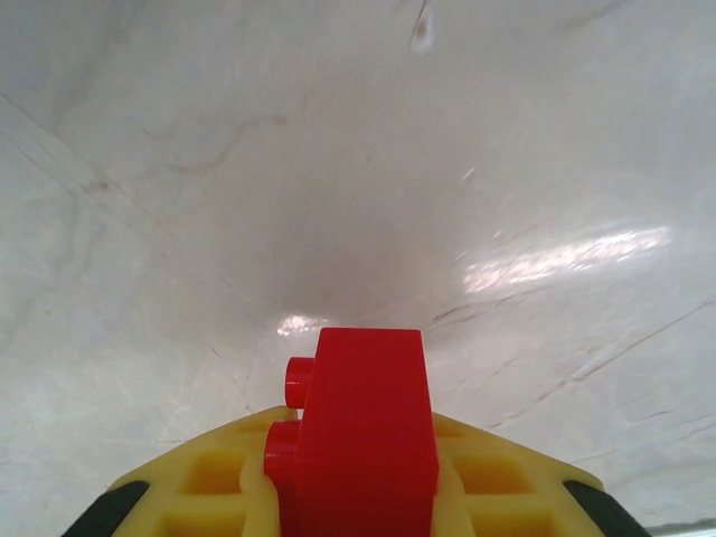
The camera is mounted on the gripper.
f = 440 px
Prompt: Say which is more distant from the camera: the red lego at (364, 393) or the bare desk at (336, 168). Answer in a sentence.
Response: Of the two, the red lego at (364, 393) and the bare desk at (336, 168), the farther is the bare desk.

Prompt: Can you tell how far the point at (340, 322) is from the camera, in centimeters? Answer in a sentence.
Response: The point at (340, 322) sits 12.4 cm from the camera.

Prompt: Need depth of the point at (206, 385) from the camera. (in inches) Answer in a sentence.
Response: The camera is separated from the point at (206, 385) by 5.2 in.

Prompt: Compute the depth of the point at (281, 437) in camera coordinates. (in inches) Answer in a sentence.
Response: The point at (281, 437) is at a depth of 2.7 in.

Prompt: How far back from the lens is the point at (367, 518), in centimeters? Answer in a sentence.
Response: The point at (367, 518) is at a depth of 6.0 cm.

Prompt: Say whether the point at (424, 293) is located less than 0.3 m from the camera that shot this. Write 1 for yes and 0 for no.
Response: 1

